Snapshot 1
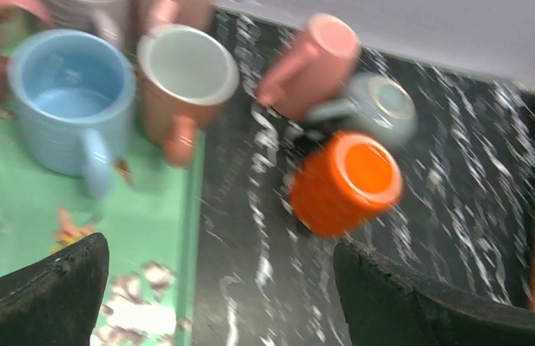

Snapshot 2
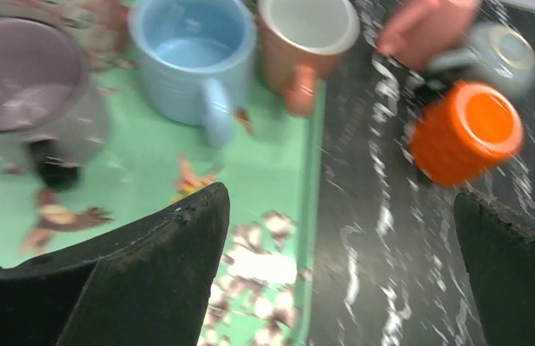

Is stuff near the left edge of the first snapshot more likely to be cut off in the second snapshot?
No
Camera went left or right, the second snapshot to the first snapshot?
Right
